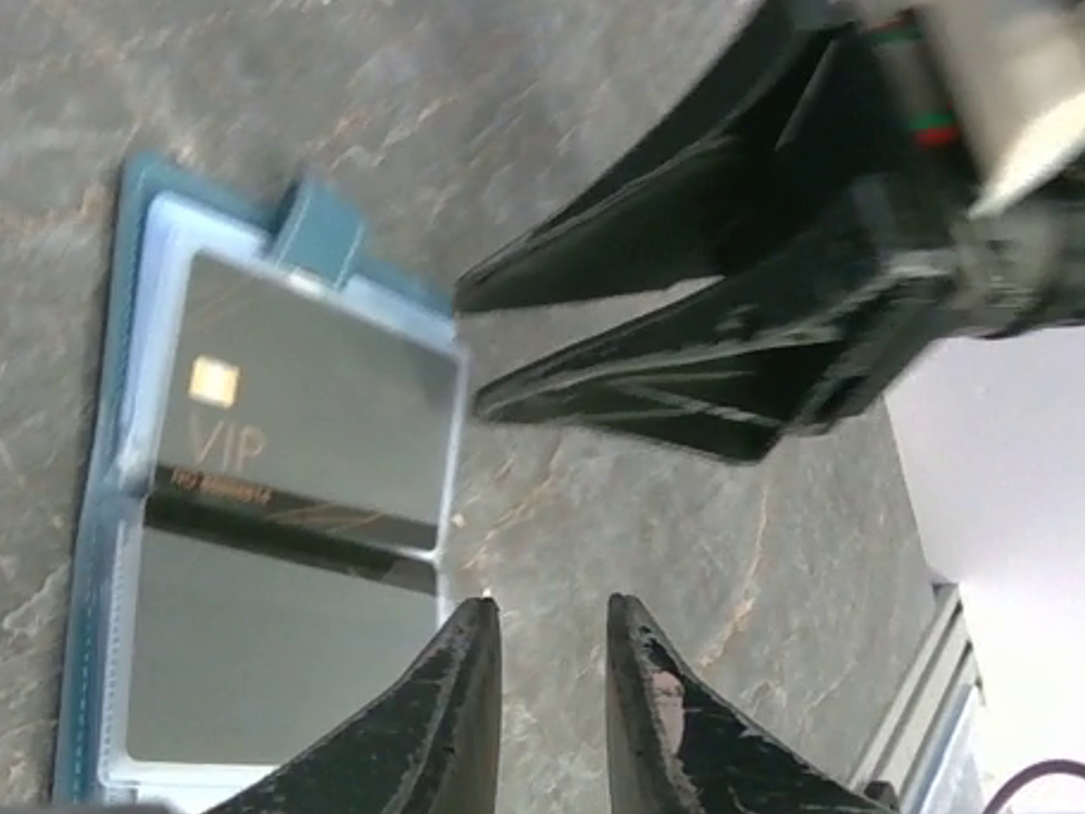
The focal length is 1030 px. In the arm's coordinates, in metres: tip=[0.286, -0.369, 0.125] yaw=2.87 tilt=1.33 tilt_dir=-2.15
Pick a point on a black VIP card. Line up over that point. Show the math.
Black VIP card: pixel (312, 396)
Going straight down, the gripper lands at: (165, 677)
Error right in the image ≈ 0.029 m
Error up in the image ≈ 0.070 m
Image right, in the arm's axes = (cos(yaw), sin(yaw)) = (cos(2.87), sin(2.87)) = (-0.963, 0.268)
Image up, in the arm's axes = (-sin(yaw), cos(yaw)) = (-0.268, -0.963)
Move = error right × image right + error up × image up = 0.029 × (-0.963, 0.268) + 0.070 × (-0.268, -0.963) = (-0.047, -0.060) m
New position = tip + move = (0.286, -0.369) + (-0.047, -0.060) = (0.239, -0.429) m
Length of the move = √((-0.047)² + (-0.060)²) = 0.076 m
Lined up to begin with (within 0.02 m)? 0.076 ≥ 0.02, so no
